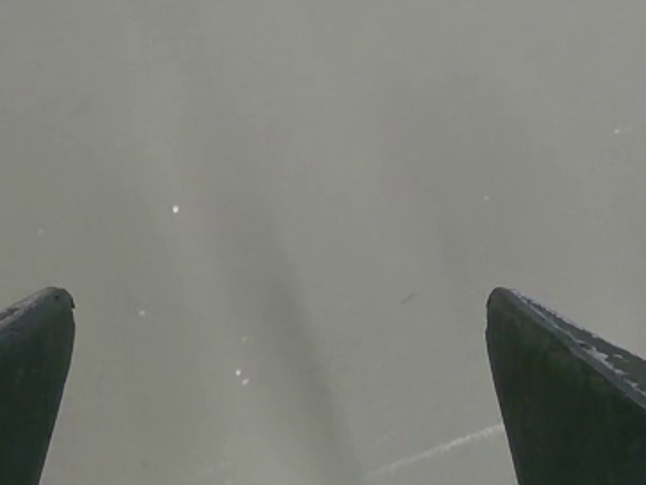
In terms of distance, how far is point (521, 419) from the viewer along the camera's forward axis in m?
0.131

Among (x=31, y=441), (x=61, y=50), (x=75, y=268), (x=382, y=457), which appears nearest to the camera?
(x=31, y=441)

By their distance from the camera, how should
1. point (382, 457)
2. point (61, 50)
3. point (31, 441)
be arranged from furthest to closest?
point (61, 50), point (382, 457), point (31, 441)

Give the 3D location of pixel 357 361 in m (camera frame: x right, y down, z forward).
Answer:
(0.016, 0.053, 0.321)

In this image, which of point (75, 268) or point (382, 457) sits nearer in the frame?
point (382, 457)

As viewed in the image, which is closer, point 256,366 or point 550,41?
point 256,366

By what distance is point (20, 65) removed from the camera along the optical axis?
0.360 meters

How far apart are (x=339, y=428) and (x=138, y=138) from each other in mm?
172

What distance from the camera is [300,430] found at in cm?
31.4

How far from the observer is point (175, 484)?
0.310m

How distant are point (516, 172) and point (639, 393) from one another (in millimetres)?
258

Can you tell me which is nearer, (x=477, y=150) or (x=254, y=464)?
(x=254, y=464)

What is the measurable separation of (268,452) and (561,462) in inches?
8.52

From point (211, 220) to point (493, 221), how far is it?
0.442 feet

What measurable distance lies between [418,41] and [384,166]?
71 mm

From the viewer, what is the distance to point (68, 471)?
31.2 cm

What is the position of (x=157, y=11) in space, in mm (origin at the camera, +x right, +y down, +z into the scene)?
(-89, -124, 366)

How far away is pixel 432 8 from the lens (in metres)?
0.363

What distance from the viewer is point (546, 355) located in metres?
0.119

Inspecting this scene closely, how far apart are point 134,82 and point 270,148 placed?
8.1 cm

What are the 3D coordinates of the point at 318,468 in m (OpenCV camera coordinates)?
(-0.002, 0.098, 0.311)

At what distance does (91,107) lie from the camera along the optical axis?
13.93 inches

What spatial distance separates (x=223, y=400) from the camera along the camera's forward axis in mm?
318
